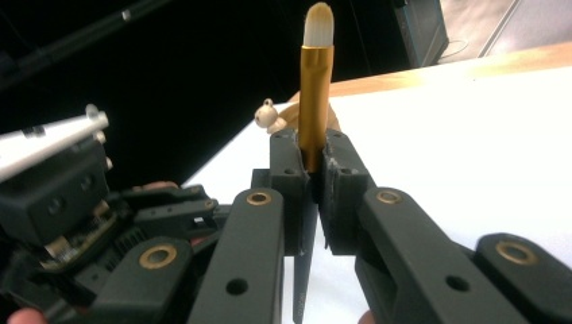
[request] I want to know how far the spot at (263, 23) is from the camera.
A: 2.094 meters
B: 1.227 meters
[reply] B
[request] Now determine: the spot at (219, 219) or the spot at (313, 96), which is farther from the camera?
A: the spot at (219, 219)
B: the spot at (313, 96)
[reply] A
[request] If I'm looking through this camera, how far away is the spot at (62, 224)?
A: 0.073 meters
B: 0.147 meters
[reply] B
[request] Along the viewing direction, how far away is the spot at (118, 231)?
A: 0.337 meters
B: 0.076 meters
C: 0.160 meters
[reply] C
